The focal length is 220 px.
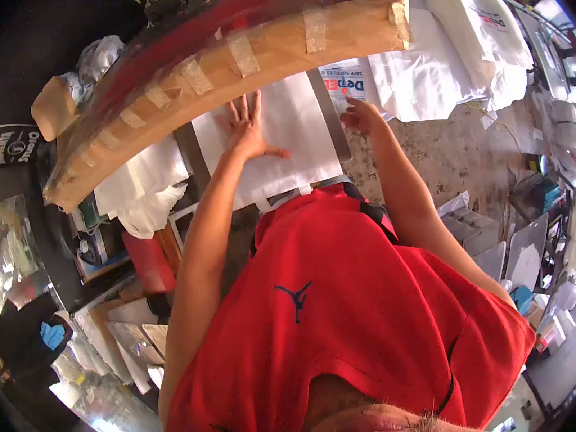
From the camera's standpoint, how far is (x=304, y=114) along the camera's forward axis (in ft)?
1.523

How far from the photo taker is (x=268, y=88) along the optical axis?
454 millimetres

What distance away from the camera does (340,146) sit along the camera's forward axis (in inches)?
18.84

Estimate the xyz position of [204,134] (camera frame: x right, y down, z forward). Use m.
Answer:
(-0.202, -0.198, 0.487)

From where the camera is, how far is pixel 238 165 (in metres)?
0.415

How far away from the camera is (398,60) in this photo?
0.475m

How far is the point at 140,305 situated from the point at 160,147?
1.268 metres

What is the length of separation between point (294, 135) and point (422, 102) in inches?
16.60

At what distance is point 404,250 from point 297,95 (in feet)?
1.304

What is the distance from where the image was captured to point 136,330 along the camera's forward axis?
87.0cm

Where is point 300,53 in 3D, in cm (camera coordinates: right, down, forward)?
(0.8, -9.7, 10.7)

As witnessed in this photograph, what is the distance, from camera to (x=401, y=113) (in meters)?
0.536

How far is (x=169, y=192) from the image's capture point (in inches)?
26.27

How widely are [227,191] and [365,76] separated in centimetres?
50.9

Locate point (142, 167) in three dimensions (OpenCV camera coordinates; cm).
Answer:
(-39.6, -13.0, 50.2)

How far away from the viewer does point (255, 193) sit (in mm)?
534
